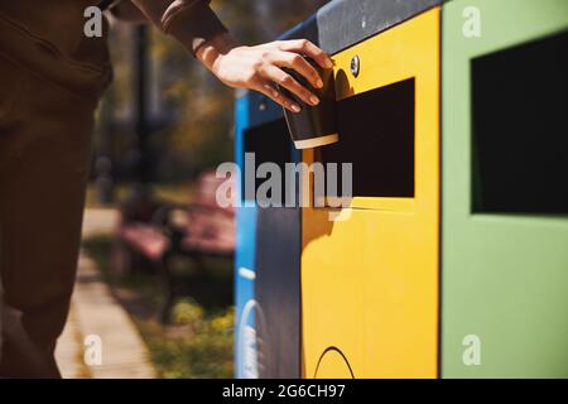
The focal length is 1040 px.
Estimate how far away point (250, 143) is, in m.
1.882
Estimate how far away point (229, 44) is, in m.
1.466
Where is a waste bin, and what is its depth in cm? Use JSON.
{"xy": [265, 249], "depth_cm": 172.5}
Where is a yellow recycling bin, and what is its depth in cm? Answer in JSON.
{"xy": [383, 215], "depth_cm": 139.8}
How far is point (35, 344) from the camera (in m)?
1.700
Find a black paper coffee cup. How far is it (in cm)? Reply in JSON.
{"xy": [311, 115], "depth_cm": 144.8}
